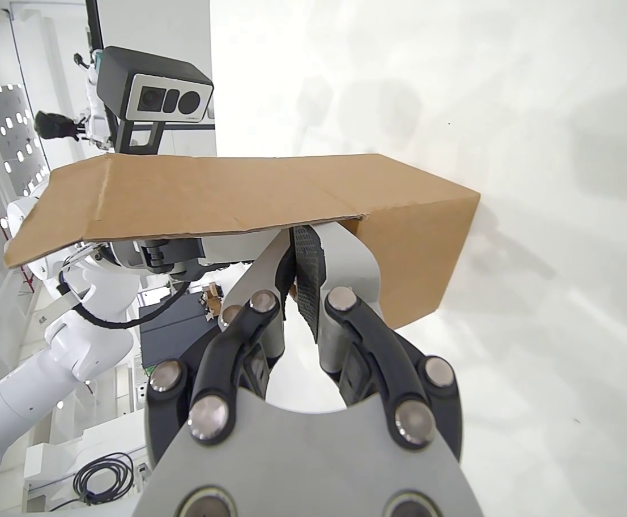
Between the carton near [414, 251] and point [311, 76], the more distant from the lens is point [311, 76].
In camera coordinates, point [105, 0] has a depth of 20.7 in.
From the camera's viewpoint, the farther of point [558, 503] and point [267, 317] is point [558, 503].
